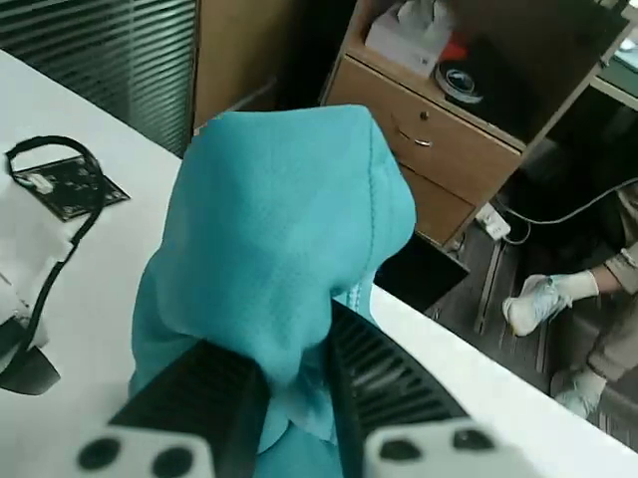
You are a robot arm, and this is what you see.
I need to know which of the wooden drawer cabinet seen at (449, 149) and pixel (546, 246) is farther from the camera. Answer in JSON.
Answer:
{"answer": "pixel (546, 246)"}
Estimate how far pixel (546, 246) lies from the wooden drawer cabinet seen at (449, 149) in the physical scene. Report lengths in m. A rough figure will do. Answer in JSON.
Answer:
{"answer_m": 0.9}
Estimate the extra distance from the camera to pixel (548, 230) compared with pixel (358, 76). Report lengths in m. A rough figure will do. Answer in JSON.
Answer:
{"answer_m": 0.6}
